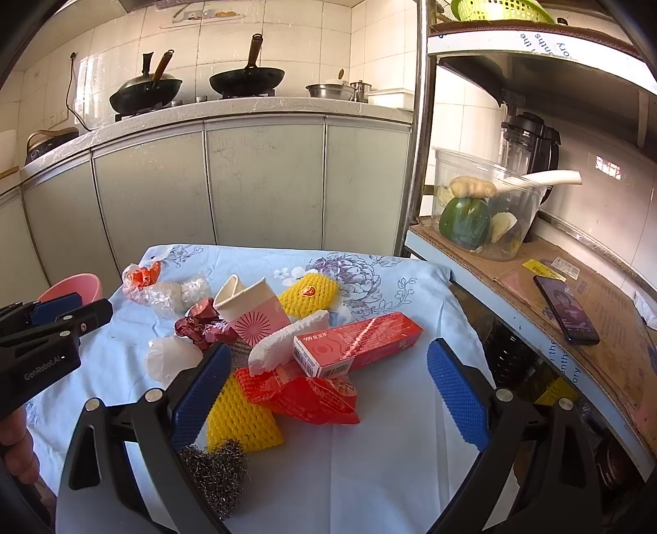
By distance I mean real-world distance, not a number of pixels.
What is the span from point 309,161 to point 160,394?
2.772ft

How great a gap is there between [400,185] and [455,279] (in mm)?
726

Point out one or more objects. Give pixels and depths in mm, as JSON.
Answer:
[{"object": "worktop", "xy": [390, 452], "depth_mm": 163}, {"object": "stiff red box", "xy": [357, 343], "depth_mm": 216}]

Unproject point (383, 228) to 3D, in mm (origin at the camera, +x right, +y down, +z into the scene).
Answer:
(237, -187, 1088)

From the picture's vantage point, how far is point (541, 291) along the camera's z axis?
0.930 ft

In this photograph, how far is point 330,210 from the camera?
93.2 cm

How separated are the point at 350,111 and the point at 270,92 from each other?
0.356 meters

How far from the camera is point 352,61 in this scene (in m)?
1.079

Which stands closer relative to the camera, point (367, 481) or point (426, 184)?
point (367, 481)

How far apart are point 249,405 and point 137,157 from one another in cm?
77.4

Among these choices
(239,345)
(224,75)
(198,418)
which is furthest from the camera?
(224,75)

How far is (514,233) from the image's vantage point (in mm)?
342

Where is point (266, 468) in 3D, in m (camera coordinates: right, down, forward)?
(-0.049, 0.153, 0.147)

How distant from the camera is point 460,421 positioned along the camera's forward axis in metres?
0.073

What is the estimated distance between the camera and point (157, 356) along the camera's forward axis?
0.167m

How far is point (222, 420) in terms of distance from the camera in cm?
16.2

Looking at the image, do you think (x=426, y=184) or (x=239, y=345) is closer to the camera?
(x=239, y=345)

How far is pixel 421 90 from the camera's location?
0.350 meters
